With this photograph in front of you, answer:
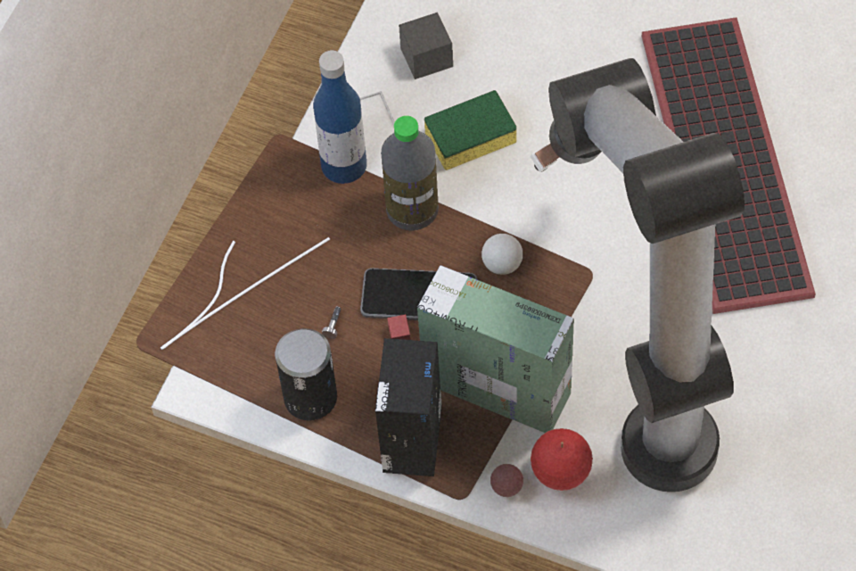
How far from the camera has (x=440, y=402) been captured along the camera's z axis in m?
2.81

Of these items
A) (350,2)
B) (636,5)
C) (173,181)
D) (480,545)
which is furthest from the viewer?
(350,2)

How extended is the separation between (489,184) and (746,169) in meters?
0.33

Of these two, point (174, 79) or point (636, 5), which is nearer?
point (636, 5)

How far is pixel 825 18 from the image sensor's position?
309.9 centimetres

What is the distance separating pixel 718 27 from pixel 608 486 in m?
0.68

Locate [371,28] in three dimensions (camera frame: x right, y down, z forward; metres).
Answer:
(-0.076, -0.347, 3.116)

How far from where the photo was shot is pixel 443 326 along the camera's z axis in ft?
8.81

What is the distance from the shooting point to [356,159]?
116.23 inches

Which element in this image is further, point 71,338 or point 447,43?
point 71,338

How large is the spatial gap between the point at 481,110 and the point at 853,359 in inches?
22.78

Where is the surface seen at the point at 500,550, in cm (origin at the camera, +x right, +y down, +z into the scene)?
(10.7, 39.0, 340.5)

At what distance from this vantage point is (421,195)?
2.88 m

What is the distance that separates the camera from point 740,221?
9.593 ft

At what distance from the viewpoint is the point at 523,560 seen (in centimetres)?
339.5

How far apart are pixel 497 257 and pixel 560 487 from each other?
0.32 metres

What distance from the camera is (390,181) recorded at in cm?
286.6
